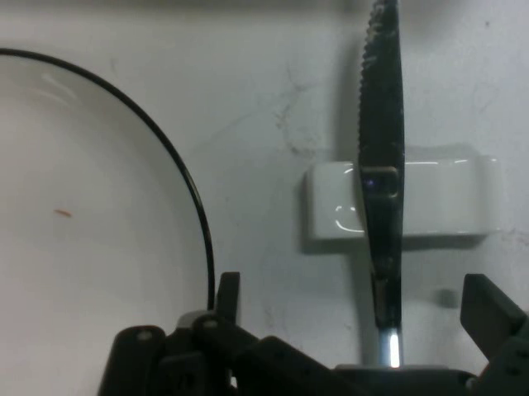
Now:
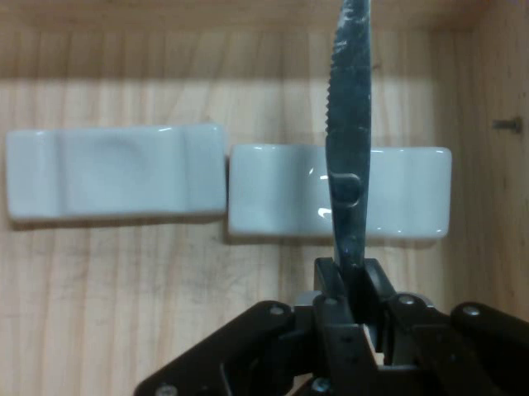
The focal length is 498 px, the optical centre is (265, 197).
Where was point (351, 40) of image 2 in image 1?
moved
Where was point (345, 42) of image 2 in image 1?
moved
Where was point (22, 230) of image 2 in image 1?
out of view
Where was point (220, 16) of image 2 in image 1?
out of view
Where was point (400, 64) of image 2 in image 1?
out of view
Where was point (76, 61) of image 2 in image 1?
out of view
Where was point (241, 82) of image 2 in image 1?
out of view
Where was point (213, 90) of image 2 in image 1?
out of view
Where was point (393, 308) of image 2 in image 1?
on the gripper
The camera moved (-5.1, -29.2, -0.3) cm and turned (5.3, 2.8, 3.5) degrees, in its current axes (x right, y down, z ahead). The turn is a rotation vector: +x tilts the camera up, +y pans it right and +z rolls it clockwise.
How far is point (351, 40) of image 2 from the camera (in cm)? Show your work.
Match in image 1: it moved, so can't triangulate
Depth ≈ 15.9 cm
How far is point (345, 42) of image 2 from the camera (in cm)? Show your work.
Match in image 1: it moved, so can't triangulate
Depth ≈ 16.0 cm
